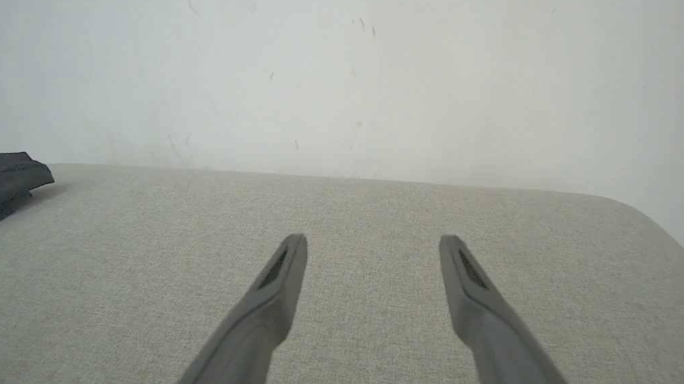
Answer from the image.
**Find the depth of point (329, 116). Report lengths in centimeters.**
60.5

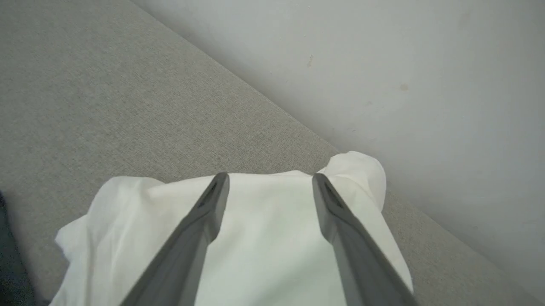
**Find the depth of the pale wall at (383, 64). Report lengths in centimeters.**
22.9

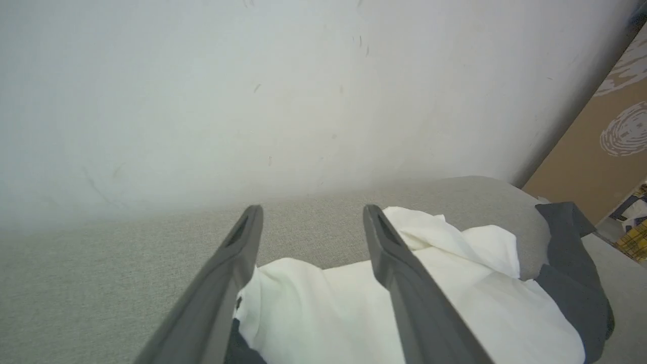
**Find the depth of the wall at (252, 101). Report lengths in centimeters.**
35.8

